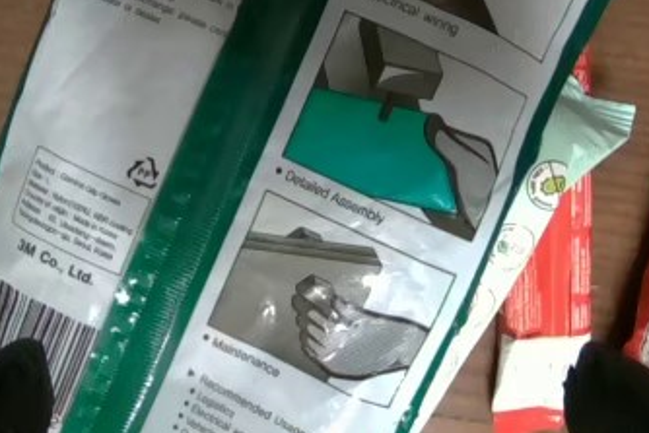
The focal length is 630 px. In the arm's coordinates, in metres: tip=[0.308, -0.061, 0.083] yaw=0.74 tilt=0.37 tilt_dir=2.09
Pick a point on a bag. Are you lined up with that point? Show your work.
Bag: at (241, 204)
Spot straight below the gripper: (280, 274)
Gap right in the picture ≈ -0.009 m
Gap up in the picture ≈ 0.017 m
Picture right, in the arm's axes = (cos(yaw), sin(yaw)) = (cos(0.74), sin(0.74)) = (0.738, 0.674)
Picture up, in the arm's axes = (-sin(yaw), cos(yaw)) = (-0.674, 0.738)
Move = gap right × picture right + gap up × picture up = -0.009 × (0.738, 0.674) + 0.017 × (-0.674, 0.738) = (-0.018, 0.006) m
New position = tip + move = (0.308, -0.061) + (-0.018, 0.006) = (0.290, -0.055) m
Distance to move = √((-0.018)² + 0.006²) = 0.019 m
Lined up (within 0.02 m)? 0.019 < 0.02, so yes
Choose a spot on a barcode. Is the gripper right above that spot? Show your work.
Barcode: at (12, 317)
Spot straight below the gripper: (280, 274)
Gap right in the picture ≈ -0.069 m
Gap up in the picture ≈ -0.014 m
Picture right, in the arm's axes = (cos(yaw), sin(yaw)) = (cos(0.74), sin(0.74)) = (0.738, 0.674)
Picture up, in the arm's axes = (-sin(yaw), cos(yaw)) = (-0.674, 0.738)
Move = gap right × picture right + gap up × picture up = -0.069 × (0.738, 0.674) + (-0.014) × (-0.674, 0.738) = (-0.041, -0.057) m
New position = tip + move = (0.308, -0.061) + (-0.041, -0.057) = (0.267, -0.118) m
Distance to move = √((-0.041)² + (-0.057)²) = 0.070 m
Lined up (within 0.02 m)? 0.070 ≥ 0.02, so no
